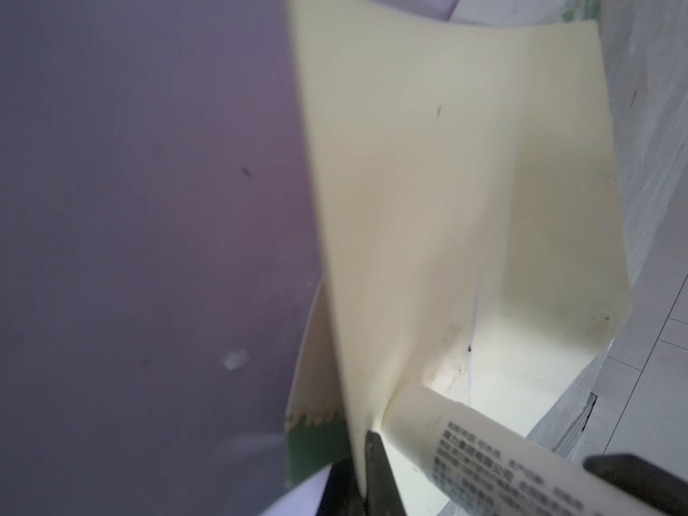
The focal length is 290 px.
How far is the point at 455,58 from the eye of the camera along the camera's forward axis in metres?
0.07

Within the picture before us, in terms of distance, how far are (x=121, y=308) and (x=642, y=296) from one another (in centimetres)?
68.0

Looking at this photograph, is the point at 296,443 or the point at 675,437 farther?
the point at 675,437

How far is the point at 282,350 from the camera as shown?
0.07 metres

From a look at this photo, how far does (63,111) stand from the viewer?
39mm

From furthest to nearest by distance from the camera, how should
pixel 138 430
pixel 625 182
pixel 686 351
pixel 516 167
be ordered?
pixel 686 351 → pixel 625 182 → pixel 516 167 → pixel 138 430

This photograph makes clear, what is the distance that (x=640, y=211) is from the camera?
0.29m

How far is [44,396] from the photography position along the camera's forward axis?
4.5 centimetres

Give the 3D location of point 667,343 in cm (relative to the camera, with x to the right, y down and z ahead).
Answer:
(53.1, 13.0, 44.7)

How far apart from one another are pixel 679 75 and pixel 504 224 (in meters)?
0.25

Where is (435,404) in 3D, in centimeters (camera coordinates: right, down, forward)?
(3.0, 4.4, 9.0)

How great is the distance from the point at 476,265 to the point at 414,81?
0.214 feet

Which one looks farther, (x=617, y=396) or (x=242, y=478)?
(x=617, y=396)

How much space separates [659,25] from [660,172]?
0.20 m

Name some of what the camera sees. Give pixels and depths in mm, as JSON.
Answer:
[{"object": "white glue stick", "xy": [481, 442], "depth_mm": 76}]

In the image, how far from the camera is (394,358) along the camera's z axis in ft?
0.31

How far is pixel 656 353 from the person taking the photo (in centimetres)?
45.8

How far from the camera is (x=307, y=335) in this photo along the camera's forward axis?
0.231ft
